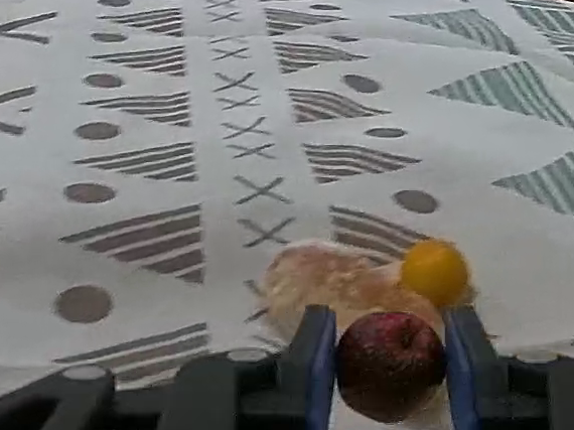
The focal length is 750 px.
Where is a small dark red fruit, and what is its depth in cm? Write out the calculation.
Location: (389, 367)
Edges: (390, 311), (390, 422)
Size in pixels = 422 - 311 = 111 px
Actual size ≈ 2.0 cm
Depth = focal length · actual size / size in pixels = 750 · 2.0 / 111 = 13.5 cm
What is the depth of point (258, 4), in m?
0.434
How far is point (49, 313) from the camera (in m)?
0.212
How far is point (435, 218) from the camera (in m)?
0.290
